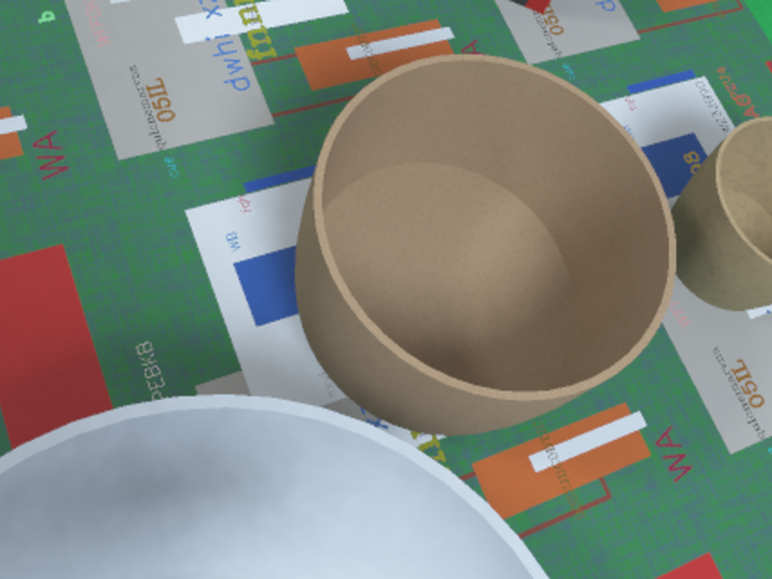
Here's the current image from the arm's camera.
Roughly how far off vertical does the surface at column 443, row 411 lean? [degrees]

2

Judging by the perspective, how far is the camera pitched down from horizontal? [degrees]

65

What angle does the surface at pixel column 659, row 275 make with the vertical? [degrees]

1

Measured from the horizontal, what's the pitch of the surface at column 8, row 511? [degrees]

67

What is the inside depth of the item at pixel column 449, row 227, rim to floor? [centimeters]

5.5

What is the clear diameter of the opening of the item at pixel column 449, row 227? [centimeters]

9.8

